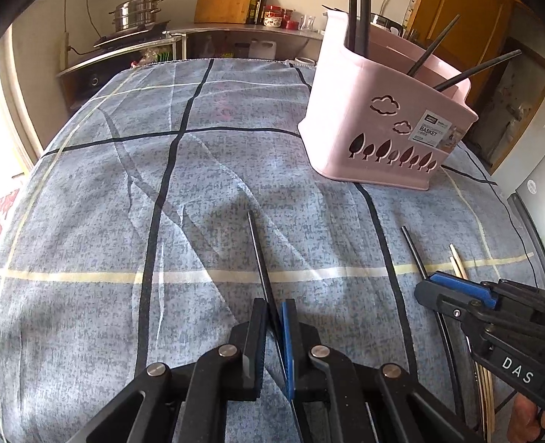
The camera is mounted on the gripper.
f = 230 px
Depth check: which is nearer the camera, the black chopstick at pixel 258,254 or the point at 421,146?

the black chopstick at pixel 258,254

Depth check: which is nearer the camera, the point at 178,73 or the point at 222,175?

the point at 222,175

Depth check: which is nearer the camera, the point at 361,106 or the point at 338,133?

the point at 361,106

